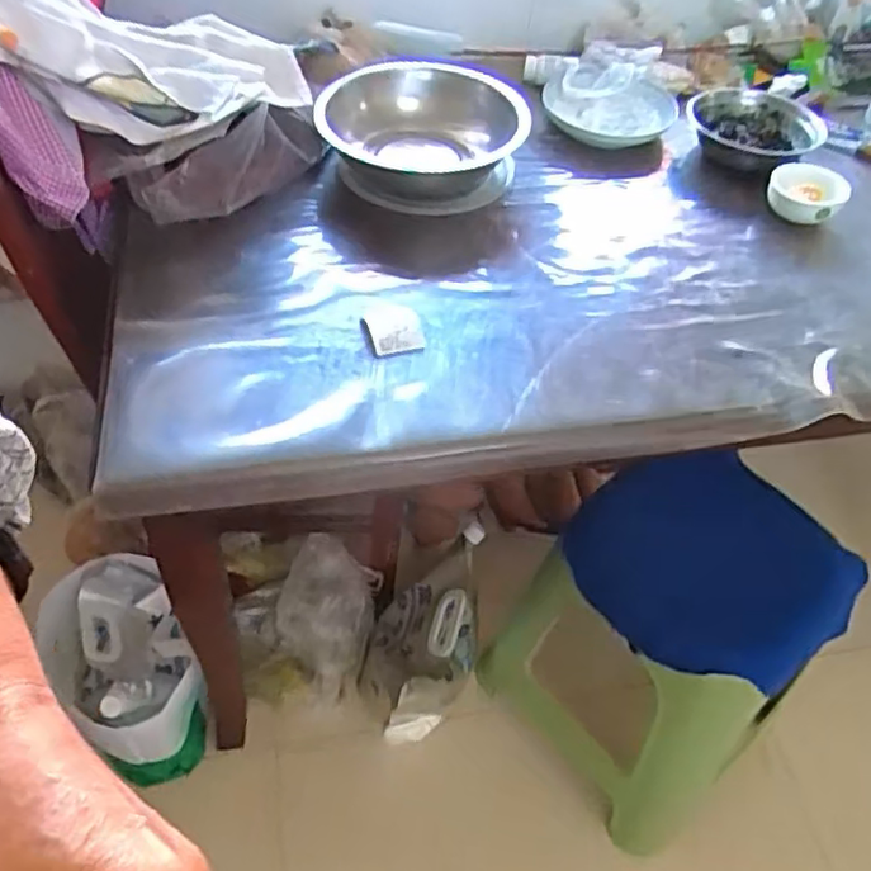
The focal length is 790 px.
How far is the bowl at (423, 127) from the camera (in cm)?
109.8
